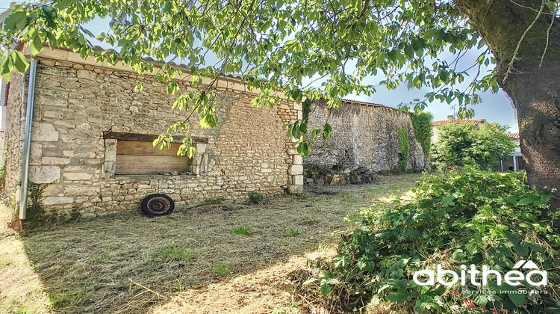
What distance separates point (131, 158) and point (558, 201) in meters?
6.14

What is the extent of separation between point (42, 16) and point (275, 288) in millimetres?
2350

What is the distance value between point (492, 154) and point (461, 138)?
149cm

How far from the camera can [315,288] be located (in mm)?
2088

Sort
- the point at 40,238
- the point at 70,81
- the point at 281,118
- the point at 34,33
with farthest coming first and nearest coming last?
the point at 281,118
the point at 70,81
the point at 40,238
the point at 34,33

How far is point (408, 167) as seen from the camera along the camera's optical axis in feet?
54.1

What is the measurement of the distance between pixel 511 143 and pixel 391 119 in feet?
19.0

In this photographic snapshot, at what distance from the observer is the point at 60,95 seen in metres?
4.57

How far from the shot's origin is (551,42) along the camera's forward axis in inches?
71.1

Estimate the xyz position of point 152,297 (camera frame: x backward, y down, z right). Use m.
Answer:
(-2.19, 1.18, -1.08)

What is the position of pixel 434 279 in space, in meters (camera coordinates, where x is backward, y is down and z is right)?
(-1.57, 0.74, 0.93)

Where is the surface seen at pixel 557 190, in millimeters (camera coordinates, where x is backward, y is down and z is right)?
(-1723, 221, 1845)

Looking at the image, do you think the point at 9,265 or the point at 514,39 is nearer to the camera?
the point at 514,39

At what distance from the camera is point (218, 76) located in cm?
259

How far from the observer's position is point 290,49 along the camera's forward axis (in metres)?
3.23

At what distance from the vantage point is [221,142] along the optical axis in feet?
20.6

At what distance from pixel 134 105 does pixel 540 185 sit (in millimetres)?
6017

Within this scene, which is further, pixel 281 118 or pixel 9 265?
pixel 281 118

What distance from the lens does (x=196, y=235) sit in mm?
3900

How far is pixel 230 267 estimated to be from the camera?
276cm

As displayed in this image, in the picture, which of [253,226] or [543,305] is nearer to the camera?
[543,305]

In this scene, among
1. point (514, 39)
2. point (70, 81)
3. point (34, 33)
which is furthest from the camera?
point (70, 81)

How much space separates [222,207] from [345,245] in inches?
153
